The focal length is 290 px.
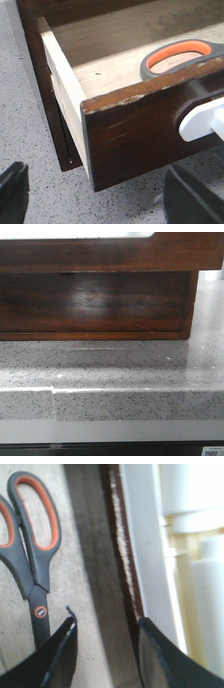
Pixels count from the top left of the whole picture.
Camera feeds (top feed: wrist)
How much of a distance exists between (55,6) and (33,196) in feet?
0.677

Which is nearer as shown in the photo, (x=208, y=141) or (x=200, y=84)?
(x=200, y=84)

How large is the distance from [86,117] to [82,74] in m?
0.135

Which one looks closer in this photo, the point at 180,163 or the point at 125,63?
the point at 125,63

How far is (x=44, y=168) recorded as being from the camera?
1.100 ft

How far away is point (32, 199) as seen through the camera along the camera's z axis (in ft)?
1.012

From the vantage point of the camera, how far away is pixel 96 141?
149 mm

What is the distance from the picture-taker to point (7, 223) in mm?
91

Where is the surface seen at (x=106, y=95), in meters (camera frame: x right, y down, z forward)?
(-0.003, -0.008, 0.139)

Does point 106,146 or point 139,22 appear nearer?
point 106,146

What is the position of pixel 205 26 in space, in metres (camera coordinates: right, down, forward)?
(0.102, -0.094, 0.321)

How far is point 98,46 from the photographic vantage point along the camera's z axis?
0.290 m

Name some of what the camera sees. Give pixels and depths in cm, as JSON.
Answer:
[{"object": "dark brown cabinet", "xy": [41, 78], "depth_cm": 22.5}, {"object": "drawer", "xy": [137, 130], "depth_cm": 15.6}]

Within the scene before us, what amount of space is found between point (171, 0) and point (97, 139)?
0.266 metres

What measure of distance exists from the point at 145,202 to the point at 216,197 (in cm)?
22.4

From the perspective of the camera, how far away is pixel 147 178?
12.68 inches

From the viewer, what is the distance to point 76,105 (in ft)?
0.492

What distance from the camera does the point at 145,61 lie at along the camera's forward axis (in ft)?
0.878
